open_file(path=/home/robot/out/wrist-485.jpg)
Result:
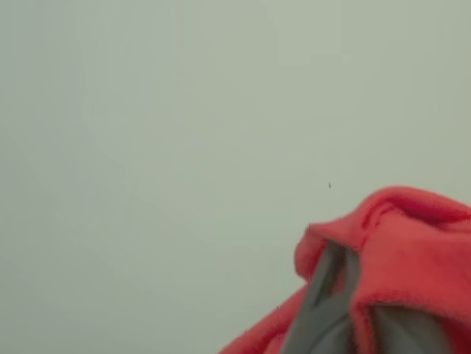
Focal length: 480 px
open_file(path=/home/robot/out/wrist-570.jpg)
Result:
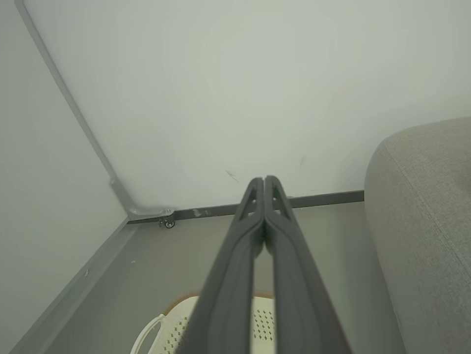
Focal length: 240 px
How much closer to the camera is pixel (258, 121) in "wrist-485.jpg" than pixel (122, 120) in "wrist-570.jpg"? 0.220 m.
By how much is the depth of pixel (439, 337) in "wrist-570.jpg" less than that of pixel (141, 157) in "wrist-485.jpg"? 0.402 m.
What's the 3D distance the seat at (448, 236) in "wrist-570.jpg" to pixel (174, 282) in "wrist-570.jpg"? 0.720 m.
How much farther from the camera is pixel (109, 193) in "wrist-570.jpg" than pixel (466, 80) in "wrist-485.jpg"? 0.250 m.
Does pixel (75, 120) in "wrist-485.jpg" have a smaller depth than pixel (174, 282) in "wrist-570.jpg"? Yes.
